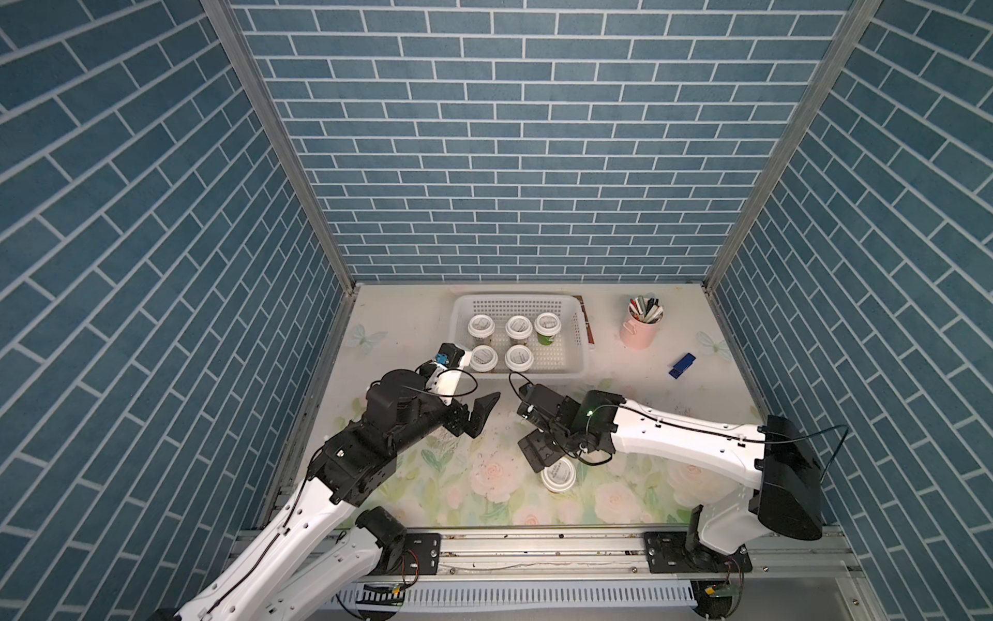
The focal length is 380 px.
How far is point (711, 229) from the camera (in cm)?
112.0
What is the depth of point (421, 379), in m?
0.526
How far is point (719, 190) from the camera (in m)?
1.017
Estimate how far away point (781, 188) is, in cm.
95.4
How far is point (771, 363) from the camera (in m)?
0.994
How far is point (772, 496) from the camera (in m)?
0.420
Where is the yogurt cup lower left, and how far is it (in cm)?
(481, 327), 102.3 cm
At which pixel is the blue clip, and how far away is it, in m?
(688, 359), 1.030 m
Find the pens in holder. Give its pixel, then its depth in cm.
(650, 311), 102.6 cm
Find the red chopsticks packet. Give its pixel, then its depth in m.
(591, 334), 1.094 m
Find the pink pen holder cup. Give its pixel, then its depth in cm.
(638, 332), 101.4 cm
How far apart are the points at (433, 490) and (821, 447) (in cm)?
85.1
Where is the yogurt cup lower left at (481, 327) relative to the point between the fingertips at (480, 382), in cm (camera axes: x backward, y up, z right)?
-33.0, 9.0, -2.8
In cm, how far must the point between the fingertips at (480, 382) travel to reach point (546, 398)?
14.3
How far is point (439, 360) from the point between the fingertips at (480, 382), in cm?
14.8
